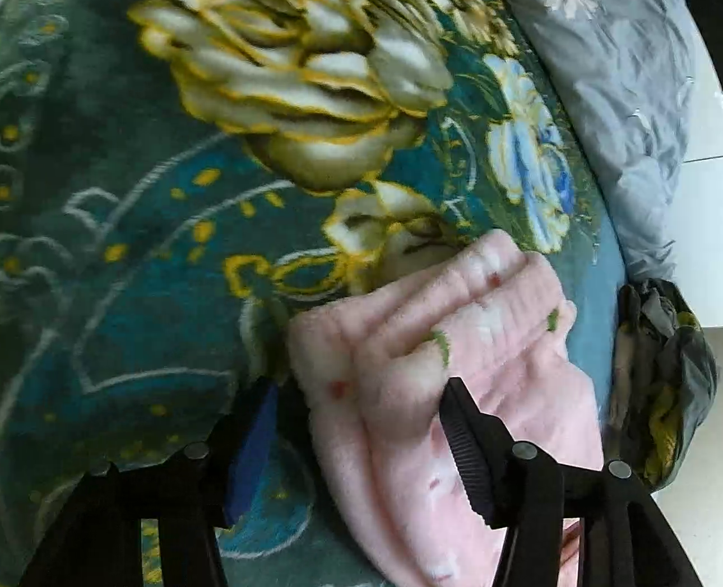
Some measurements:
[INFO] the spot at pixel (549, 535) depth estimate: 4.6 cm
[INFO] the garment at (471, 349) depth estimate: 12.3 cm
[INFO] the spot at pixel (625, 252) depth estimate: 51.1 cm
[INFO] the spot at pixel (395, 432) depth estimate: 10.5 cm
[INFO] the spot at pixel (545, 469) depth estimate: 6.4 cm
